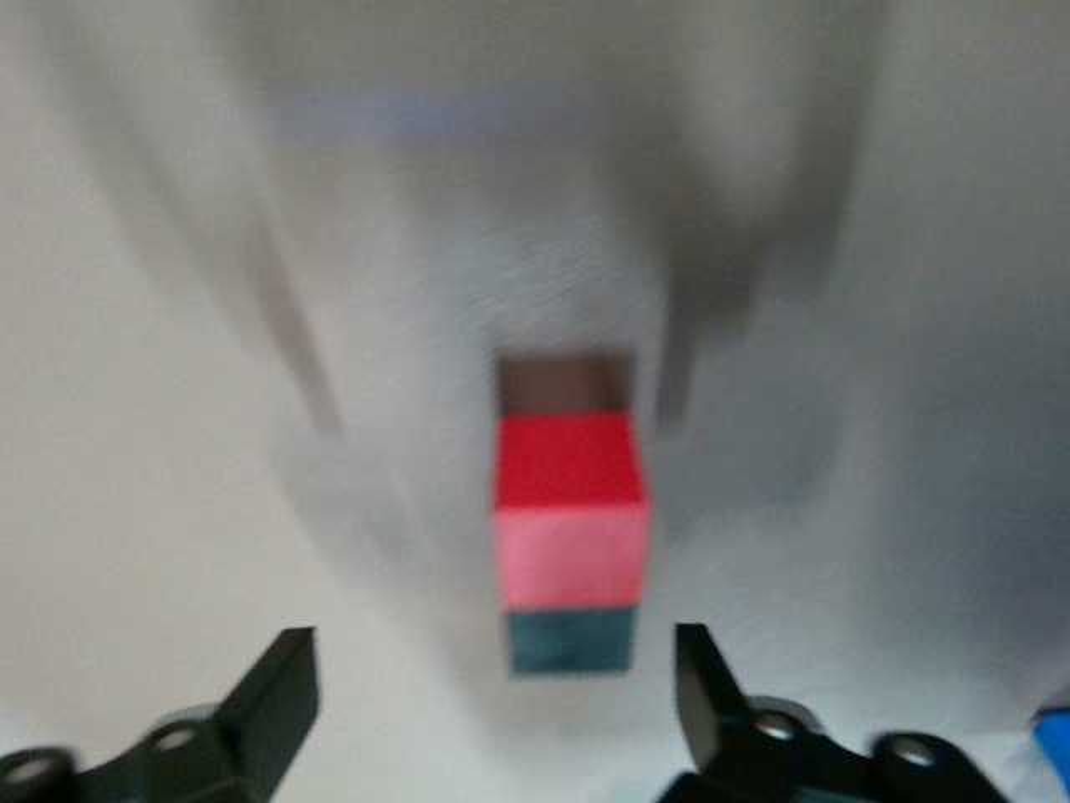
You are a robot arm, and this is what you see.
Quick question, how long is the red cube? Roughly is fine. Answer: 5 cm
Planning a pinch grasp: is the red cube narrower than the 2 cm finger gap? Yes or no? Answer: no
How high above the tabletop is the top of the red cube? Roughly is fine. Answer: 4 cm
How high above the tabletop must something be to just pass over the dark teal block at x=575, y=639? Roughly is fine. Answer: 5 cm
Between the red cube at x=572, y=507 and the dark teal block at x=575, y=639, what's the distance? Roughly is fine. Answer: 4 cm
